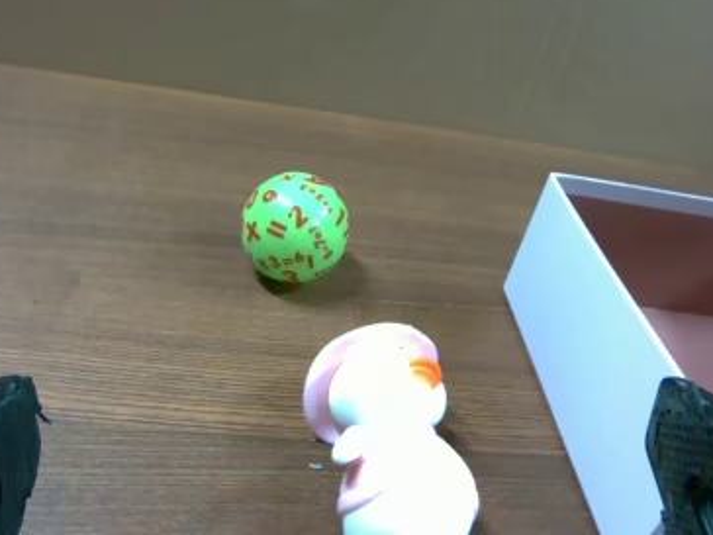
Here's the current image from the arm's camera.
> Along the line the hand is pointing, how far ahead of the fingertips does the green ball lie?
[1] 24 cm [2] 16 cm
[1]
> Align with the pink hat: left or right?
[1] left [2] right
[2]
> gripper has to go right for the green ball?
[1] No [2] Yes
[1]
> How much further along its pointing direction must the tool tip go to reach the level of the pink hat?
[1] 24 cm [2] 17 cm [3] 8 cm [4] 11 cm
[2]
